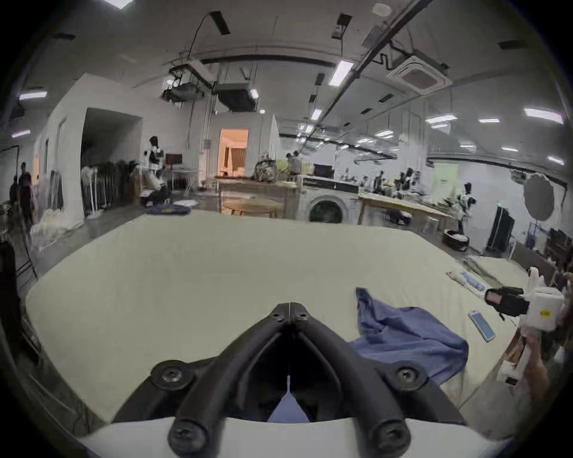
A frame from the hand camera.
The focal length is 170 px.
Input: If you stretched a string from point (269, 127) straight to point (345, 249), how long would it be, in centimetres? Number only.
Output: 640.2
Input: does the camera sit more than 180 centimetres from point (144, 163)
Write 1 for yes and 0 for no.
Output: 1
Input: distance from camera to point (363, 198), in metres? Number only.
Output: 1.630
